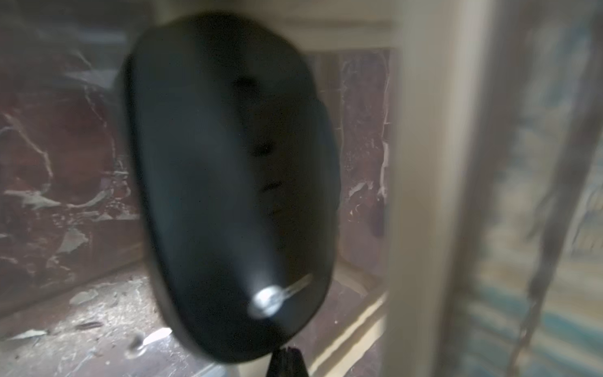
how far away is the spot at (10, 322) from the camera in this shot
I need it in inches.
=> 4.9
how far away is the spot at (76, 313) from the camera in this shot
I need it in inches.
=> 5.6
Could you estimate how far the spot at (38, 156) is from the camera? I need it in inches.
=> 4.8
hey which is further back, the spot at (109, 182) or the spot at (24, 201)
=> spot at (109, 182)
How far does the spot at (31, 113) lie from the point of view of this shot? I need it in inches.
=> 4.7
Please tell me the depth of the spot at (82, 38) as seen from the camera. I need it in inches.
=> 5.0
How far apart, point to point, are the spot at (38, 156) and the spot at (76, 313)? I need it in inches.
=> 3.3
